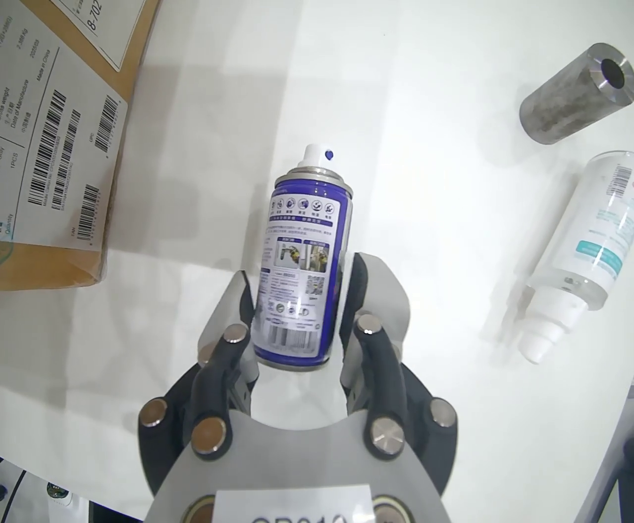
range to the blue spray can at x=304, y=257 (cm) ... 10.8
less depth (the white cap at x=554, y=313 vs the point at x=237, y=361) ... point at x=237, y=361
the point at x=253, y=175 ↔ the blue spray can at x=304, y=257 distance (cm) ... 8.5
